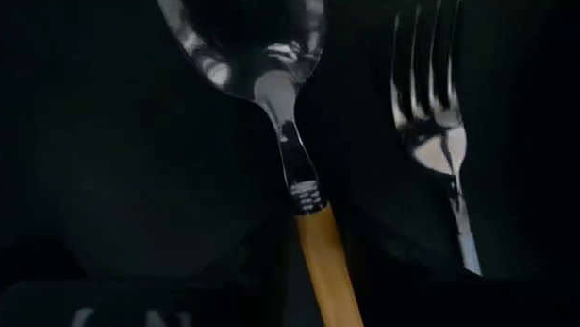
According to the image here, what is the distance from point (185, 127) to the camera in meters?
0.10

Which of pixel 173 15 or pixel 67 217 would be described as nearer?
pixel 173 15

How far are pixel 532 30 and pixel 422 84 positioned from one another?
0.116ft

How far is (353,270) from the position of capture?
0.09 m

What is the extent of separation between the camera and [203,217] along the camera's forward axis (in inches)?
4.28

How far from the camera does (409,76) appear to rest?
93 millimetres

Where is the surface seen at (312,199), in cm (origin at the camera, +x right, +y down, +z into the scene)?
(0.7, 1.2, 9.9)

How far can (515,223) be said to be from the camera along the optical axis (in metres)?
0.11

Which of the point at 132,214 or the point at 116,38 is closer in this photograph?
the point at 116,38

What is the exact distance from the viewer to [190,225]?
110 mm

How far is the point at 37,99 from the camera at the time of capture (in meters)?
0.09

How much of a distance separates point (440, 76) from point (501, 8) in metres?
0.02

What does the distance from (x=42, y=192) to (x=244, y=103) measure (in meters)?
0.07

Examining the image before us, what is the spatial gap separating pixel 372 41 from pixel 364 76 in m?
0.01

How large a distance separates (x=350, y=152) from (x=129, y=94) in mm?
72

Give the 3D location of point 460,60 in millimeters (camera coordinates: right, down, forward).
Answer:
(52, -31, 92)

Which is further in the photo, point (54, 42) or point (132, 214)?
point (132, 214)

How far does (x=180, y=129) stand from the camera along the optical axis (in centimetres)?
9.7

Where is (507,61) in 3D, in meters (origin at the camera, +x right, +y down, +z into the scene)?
(0.067, -0.031, 0.093)

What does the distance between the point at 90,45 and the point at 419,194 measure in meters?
0.11

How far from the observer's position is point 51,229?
0.11 metres
